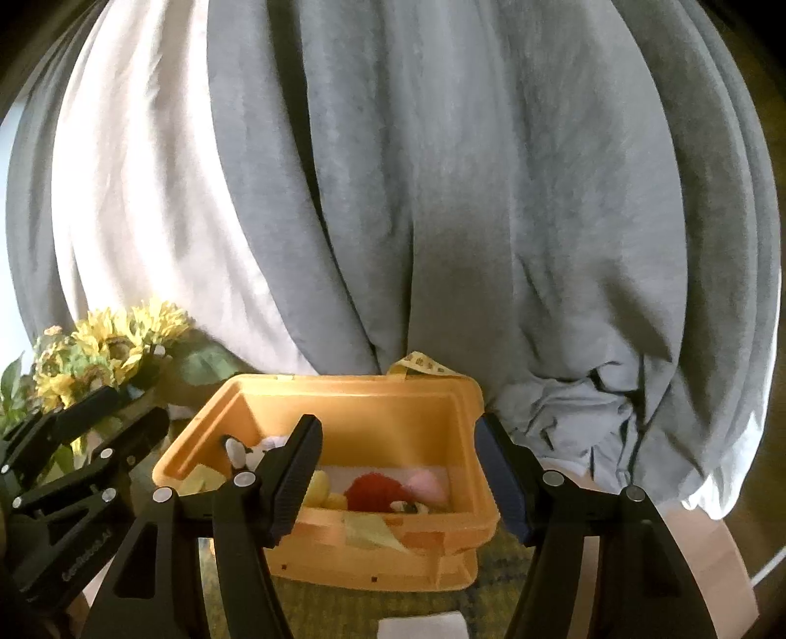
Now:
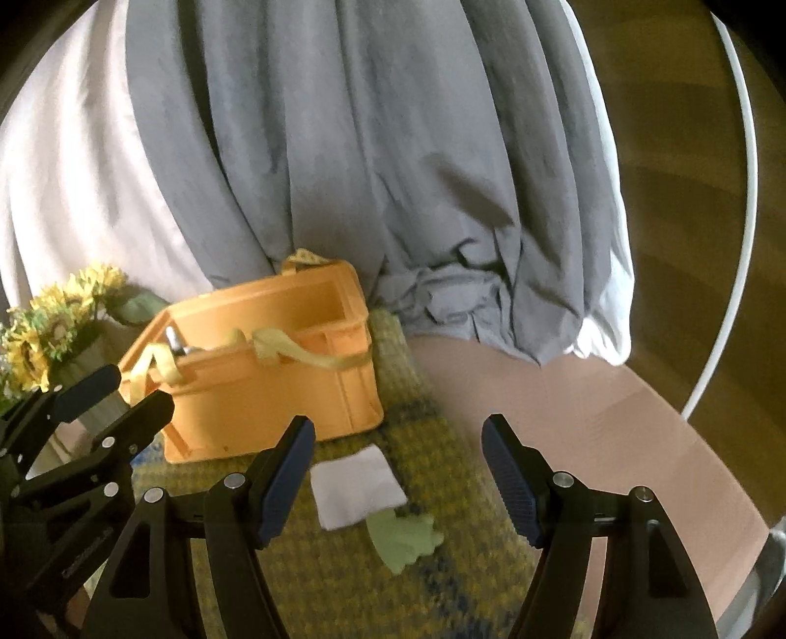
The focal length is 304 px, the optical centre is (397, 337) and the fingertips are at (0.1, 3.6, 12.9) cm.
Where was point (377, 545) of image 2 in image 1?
out of view
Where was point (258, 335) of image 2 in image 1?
[350, 519]
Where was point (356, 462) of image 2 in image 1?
[433, 625]
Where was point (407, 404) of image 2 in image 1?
[505, 559]
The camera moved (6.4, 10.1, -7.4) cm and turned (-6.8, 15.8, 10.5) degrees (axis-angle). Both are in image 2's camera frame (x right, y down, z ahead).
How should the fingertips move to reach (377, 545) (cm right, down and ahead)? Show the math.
Match in image 1: out of view, so can't triangulate
Depth by eye: about 17.7 cm
Right of the camera: about -1.4 cm
Down from the camera: about 14.7 cm
Offset = (right, down, depth) - fingertips = (-1.4, 14.7, 17.7) - (0.1, 3.6, 12.9) = (-1.5, 11.1, 4.8) cm
Between the fingers? no
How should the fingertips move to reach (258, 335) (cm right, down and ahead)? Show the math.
Match in image 1: (350, 519)
Lens distortion: too large to triangulate
Depth by eye: about 23.1 cm
Right of the camera: about -11.5 cm
Down from the camera: about -0.2 cm
Offset = (right, down, depth) - fingertips = (-11.5, -0.2, 23.1) - (0.1, 3.6, 12.9) = (-11.6, -3.8, 10.2) cm
Between the fingers? no
